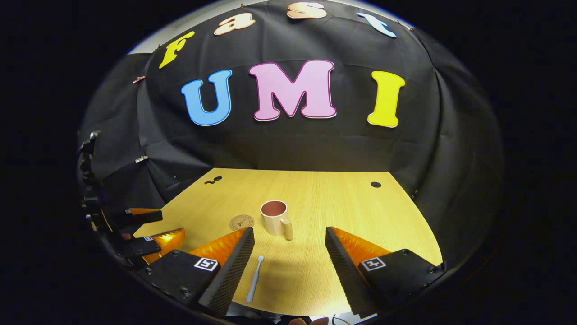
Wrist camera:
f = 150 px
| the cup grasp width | 63 mm. |
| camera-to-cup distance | 405 mm. |
